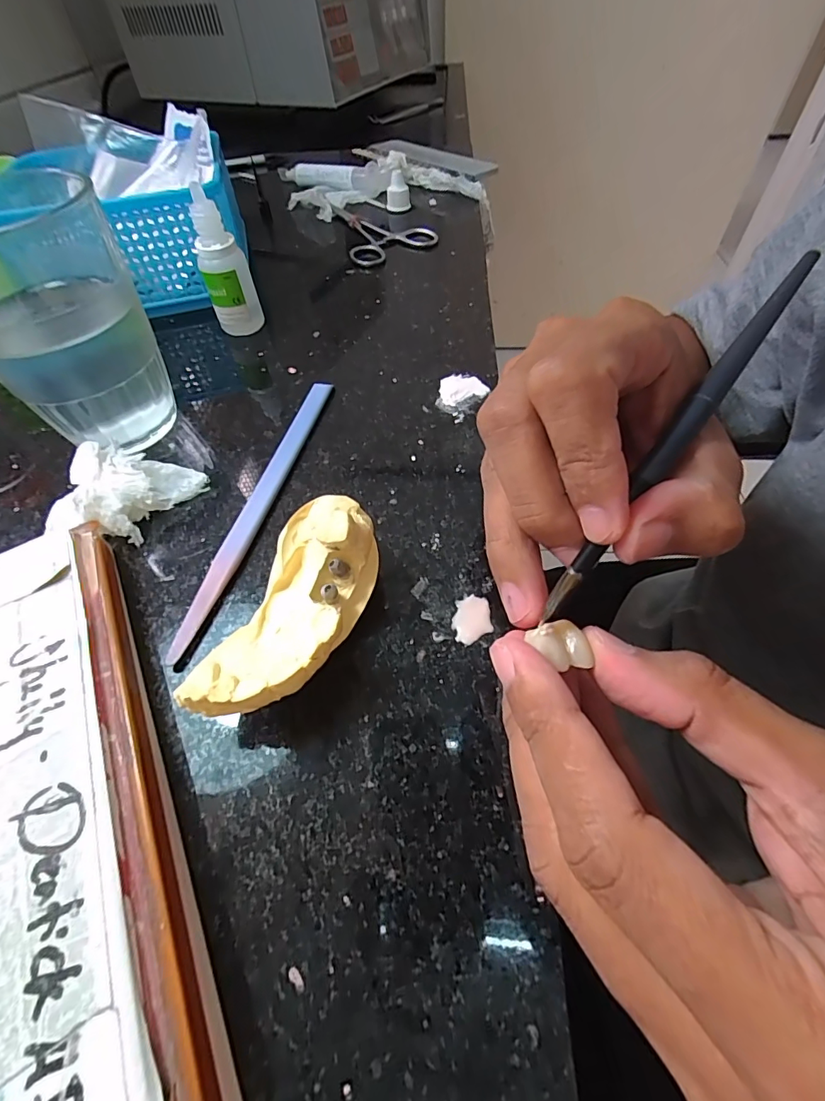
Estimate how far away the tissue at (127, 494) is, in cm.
17.8
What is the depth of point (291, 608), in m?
0.119
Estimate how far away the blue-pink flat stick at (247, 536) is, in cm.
18.3
